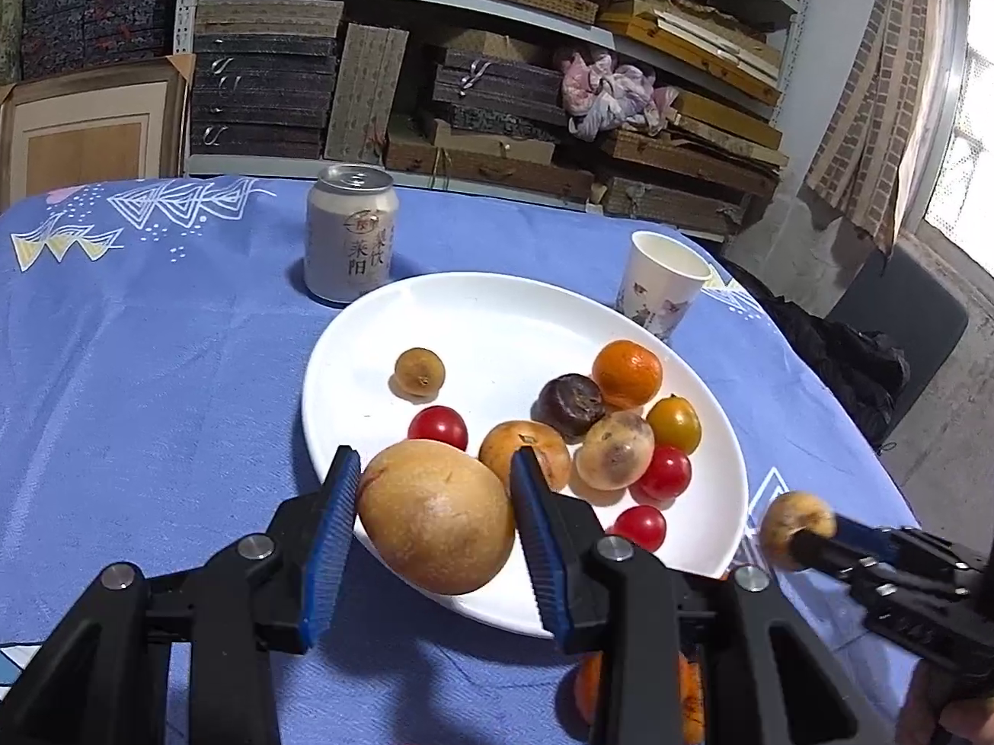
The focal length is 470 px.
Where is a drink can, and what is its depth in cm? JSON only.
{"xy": [351, 244], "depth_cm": 30.7}
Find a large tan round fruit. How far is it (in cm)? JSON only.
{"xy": [437, 515], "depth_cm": 9.6}
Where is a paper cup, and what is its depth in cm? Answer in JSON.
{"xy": [662, 285], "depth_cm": 31.7}
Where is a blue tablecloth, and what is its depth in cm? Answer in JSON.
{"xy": [60, 376], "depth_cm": 22.3}
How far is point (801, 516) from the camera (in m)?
0.174
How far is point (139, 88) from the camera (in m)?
0.876
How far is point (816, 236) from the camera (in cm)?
116.2
